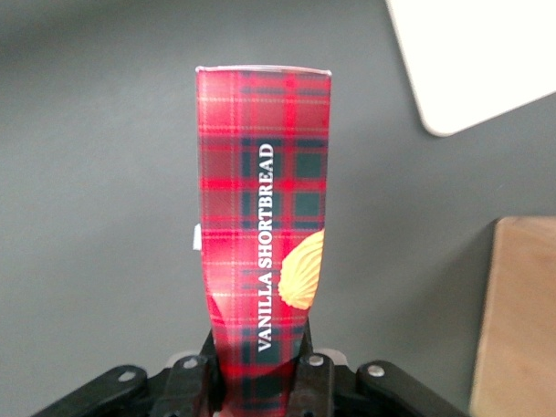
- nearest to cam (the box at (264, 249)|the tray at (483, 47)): The box.
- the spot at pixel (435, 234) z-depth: 537 millimetres.
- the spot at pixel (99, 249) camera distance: 526 millimetres.
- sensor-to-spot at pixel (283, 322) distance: 119 millimetres.
